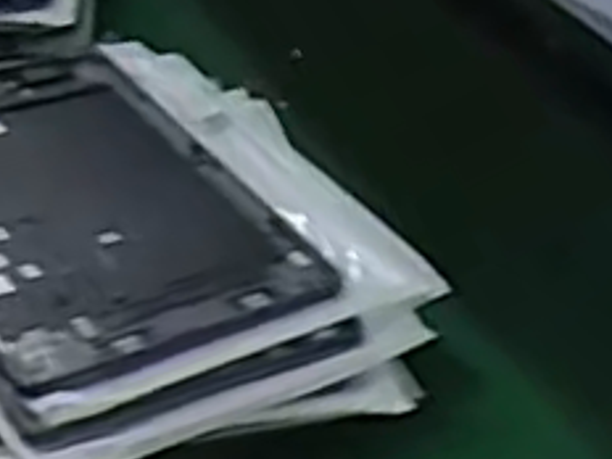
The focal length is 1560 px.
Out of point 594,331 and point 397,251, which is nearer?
point 397,251

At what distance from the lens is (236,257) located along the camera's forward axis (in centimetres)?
73.9

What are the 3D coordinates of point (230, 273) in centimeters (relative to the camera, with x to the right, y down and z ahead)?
(-3.5, 2.0, 72.6)

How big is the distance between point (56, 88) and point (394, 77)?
372 millimetres

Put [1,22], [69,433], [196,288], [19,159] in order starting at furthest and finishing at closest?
[1,22] → [19,159] → [196,288] → [69,433]

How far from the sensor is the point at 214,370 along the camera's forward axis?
681mm

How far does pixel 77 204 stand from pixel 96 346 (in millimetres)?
93

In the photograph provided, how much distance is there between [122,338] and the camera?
27.23 inches

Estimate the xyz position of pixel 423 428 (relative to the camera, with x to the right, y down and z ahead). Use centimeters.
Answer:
(5.4, 9.1, 72.1)

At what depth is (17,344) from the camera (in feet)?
2.237

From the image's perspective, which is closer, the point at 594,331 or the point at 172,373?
the point at 172,373

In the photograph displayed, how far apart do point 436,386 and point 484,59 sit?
442 millimetres

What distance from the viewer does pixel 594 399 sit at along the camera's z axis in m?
1.195

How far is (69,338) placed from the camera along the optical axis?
2.273 ft

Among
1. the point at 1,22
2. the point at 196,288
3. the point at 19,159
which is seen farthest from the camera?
the point at 1,22

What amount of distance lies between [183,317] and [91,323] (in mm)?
41

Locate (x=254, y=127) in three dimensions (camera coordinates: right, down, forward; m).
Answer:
(-0.028, -0.055, 0.847)

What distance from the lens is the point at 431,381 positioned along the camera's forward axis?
0.734 m

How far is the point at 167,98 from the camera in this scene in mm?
829

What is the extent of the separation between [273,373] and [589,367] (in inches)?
21.40

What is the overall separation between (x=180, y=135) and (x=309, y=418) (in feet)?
0.629

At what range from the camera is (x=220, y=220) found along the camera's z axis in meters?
0.765

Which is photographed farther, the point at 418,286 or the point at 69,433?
the point at 418,286
